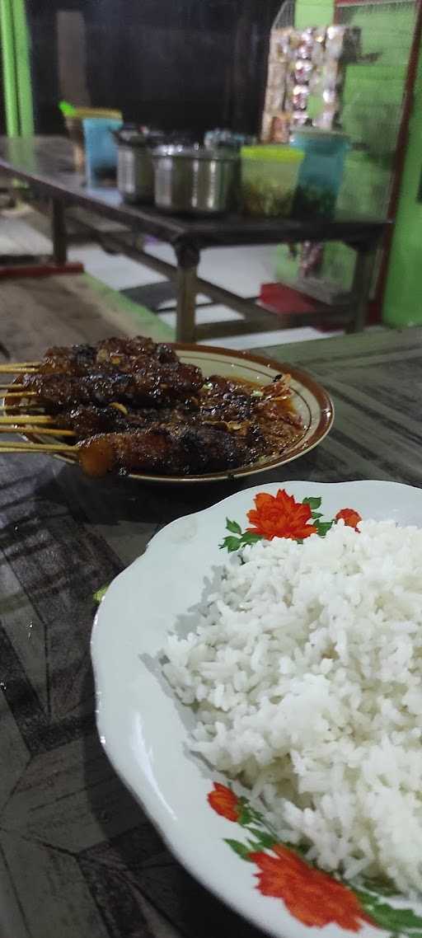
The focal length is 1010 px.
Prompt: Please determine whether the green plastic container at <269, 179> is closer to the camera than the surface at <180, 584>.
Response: No.

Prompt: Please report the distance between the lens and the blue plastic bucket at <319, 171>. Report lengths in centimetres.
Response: Approximately 261.1 centimetres.

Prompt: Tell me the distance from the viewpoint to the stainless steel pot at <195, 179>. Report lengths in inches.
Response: Approximately 94.7 inches.

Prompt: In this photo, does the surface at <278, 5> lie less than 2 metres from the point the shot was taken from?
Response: No.

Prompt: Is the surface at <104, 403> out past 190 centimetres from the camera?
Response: No.

